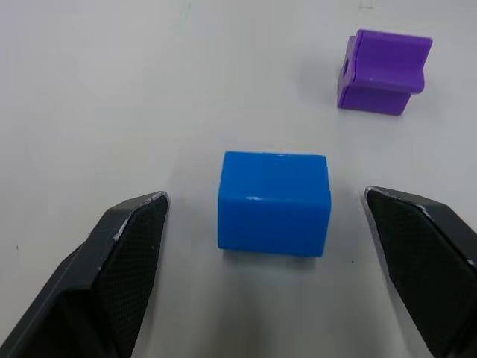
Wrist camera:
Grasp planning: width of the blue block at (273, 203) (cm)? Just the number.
3.0

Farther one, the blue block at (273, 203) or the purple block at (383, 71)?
purple block

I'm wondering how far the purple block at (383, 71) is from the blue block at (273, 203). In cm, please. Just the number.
7.7

